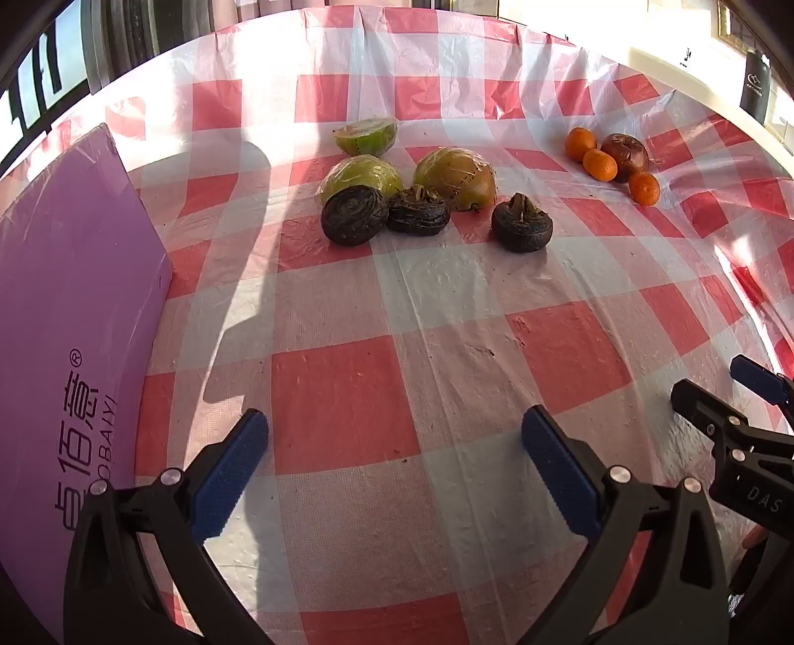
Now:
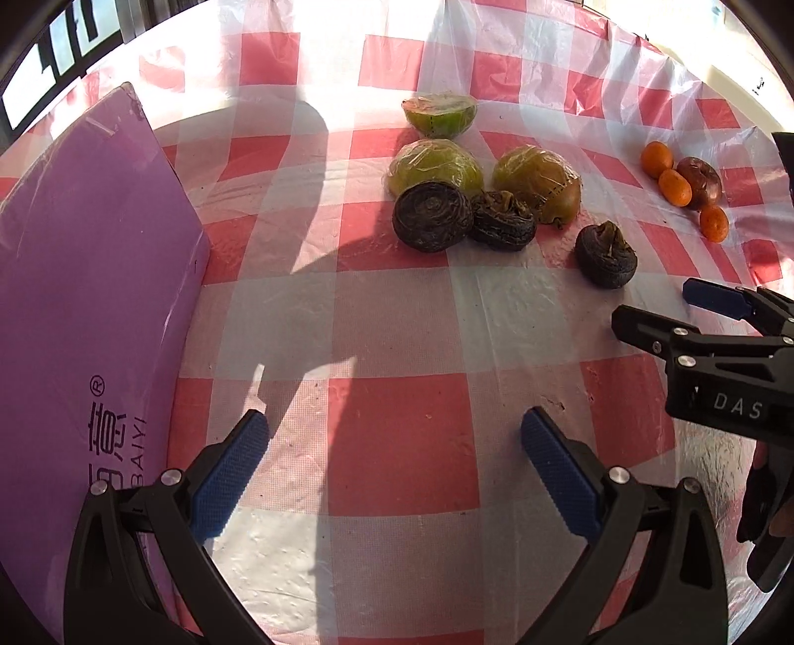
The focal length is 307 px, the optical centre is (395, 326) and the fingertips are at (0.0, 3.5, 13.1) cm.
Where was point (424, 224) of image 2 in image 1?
[345, 220]
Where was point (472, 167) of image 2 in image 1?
[391, 174]
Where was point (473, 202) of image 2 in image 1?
[389, 199]
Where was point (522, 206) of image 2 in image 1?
[433, 194]
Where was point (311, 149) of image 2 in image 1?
[256, 182]
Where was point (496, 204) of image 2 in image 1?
[409, 197]
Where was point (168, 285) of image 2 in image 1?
[138, 291]
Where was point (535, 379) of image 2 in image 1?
[460, 333]
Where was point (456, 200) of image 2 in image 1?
[370, 197]
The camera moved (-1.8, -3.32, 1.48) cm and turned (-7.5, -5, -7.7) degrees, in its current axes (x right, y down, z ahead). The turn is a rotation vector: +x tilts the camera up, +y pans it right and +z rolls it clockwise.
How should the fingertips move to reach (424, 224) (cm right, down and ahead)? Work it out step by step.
Same point in image 1: (345, 220)
Lens distortion: small
With the camera's turn undone = (345, 220) rotated by (7.5, 5, 7.7) degrees = (388, 170)
Shift in y = 170 - 224 = -54 px
Pixels from centre = 170 - 326 = -156 px
Depth = (focal length * move down - pixels from centre * move ahead) / shift = (307 * (-3.32) - (-156) * 1.48) / (-54) = (-1019.24 - (-230.88)) / (-54) = -788.36 / (-54) = 14.6 cm
Right of the camera: about 1.5 cm
Down from the camera: about -5.1 cm
Offset = (right, down, depth) - fingertips = (1.5, -5.1, 14.6) - (0.0, 3.5, 13.1) = (1.5, -8.6, 1.5) cm
Between the fingers? no
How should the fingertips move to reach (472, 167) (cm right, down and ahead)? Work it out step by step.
Same point in image 1: (391, 174)
Lens distortion: large, but it mostly cancels out here
With the camera's turn undone = (391, 174) rotated by (7.5, 5, 7.7) degrees = (444, 122)
Shift in y = 122 - 167 = -45 px
Pixels from centre = 122 - 326 = -204 px
Depth = (focal length * move down - pixels from centre * move ahead) / shift = (307 * (-3.32) - (-204) * 1.48) / (-45) = (-1019.24 - (-301.92)) / (-45) = -717.32 / (-45) = 15.9 cm
Right of the camera: about 4.6 cm
Down from the camera: about -9.3 cm
Offset = (right, down, depth) - fingertips = (4.6, -9.3, 15.9) - (0.0, 3.5, 13.1) = (4.6, -12.8, 2.8) cm
Between the fingers? no
